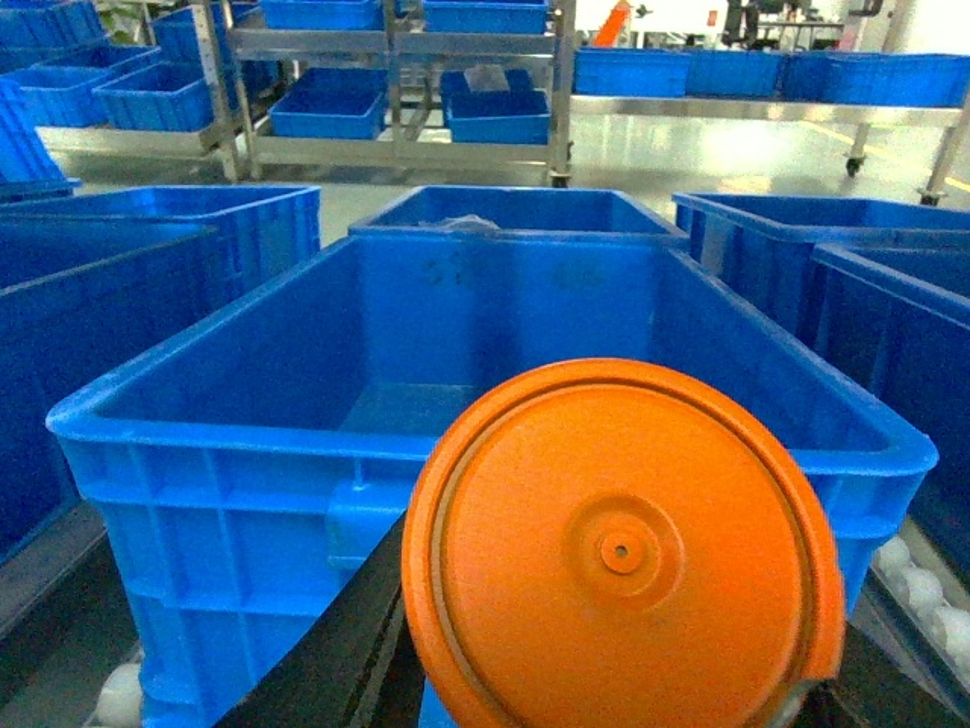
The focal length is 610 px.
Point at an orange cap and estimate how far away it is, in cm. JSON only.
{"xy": [622, 546], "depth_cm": 6.4}
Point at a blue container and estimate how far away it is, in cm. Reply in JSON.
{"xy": [261, 446], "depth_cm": 20.0}
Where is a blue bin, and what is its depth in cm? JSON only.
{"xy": [755, 241], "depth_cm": 69.4}
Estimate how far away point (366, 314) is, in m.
0.61
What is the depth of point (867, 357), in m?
0.52
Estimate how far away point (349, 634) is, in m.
0.06
